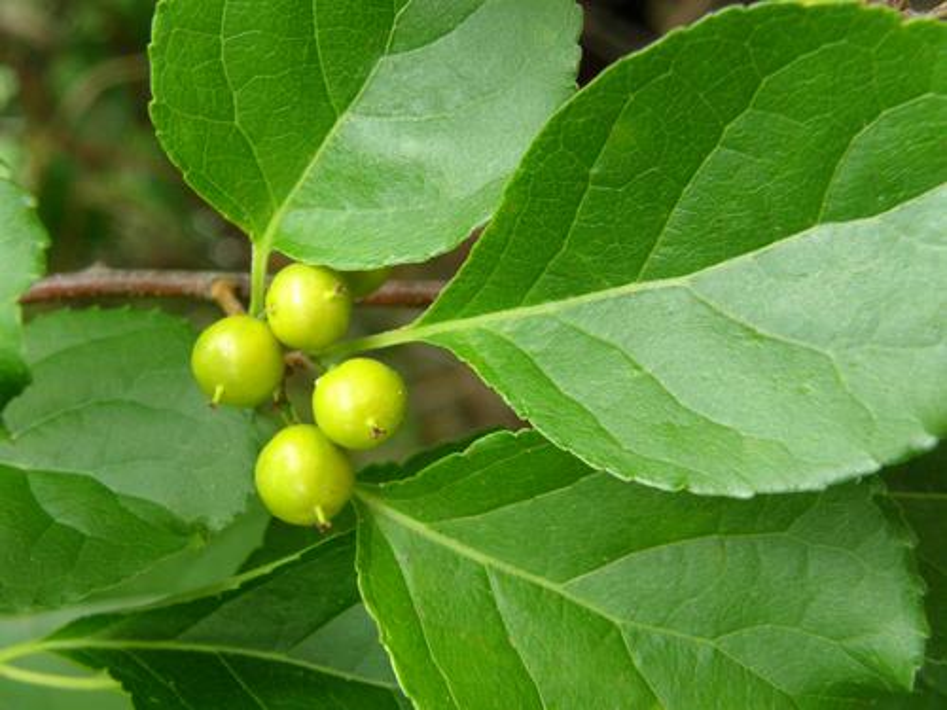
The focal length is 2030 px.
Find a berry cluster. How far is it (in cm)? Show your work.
Location: (336, 394)
Opposite edges: (286, 267), (326, 525)
Apparent size = √((326 − 286)² + (525 − 267)²) = 261 px
Physical size ≈ 2.0 cm
Depth = focal length × physical size / apparent size = 2030 × 2.0 / 261 = 15.6 cm
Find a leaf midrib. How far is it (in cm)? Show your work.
Location: (614, 292)
Opposite edges: (347, 343), (944, 190)
Apparent size = √((944 − 347)² + (343 − 190)²) = 616 px
Physical size ≈ 4.8 cm
Depth = focal length × physical size / apparent size = 2030 × 4.8 / 616 = 15.8 cm
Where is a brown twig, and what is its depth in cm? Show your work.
Location: (196, 286)
Opposite edges: (33, 286), (438, 290)
Apparent size = √((438 − 33)² + (290 − 286)²) = 405 px
Physical size ≈ 3.7 cm
Depth = focal length × physical size / apparent size = 2030 × 3.7 / 405 = 18.5 cm
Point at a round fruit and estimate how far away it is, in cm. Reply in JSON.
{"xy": [303, 476], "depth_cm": 15.1}
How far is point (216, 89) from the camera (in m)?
0.15
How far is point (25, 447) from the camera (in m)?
0.17
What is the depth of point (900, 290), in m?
0.14
